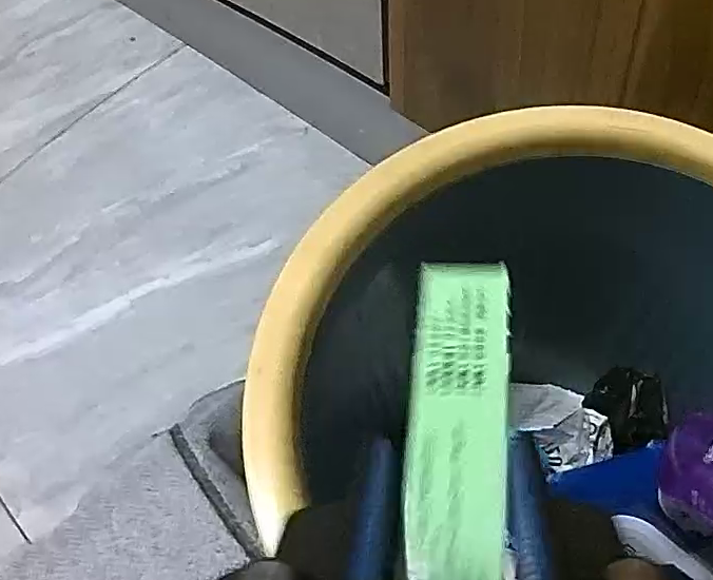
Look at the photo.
What's the depth to point (x=578, y=577)? No need to be exact.

0.08 metres.

Estimate how far from the lens point (x=215, y=38) is. No need to be exact.

0.65 metres.

Can you tell how far point (x=276, y=226) is from the camera? No need to be exact.

0.57 metres.

When you look at this photo, can you tell me which of the two, point (x=24, y=560) or point (x=401, y=298), is positioned farther away from the camera that took it?

Point (x=401, y=298).

What's the camera depth reading for point (x=34, y=139)? No need to be exact.

0.66 metres.

Could you estimate how far point (x=223, y=37) is from the camera? No need to be exact.

0.64 metres.

